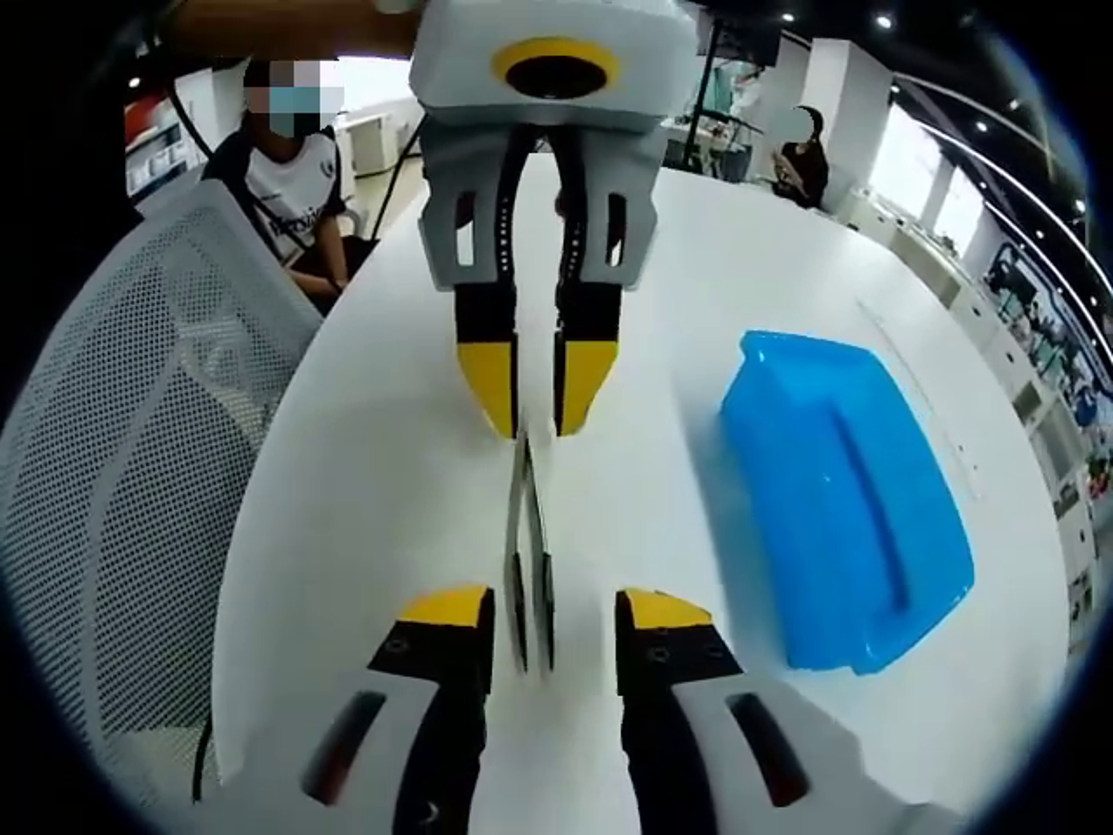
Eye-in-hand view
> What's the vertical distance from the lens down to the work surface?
0.151 m.
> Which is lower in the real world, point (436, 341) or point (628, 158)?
Point (436, 341).
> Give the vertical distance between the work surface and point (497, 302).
0.077 m.
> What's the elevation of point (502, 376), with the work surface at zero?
0.050 m.
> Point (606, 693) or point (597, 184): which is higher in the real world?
Point (597, 184).
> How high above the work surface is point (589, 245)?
0.095 m.
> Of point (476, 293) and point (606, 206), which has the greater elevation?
Point (606, 206).
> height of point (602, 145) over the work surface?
0.130 m.
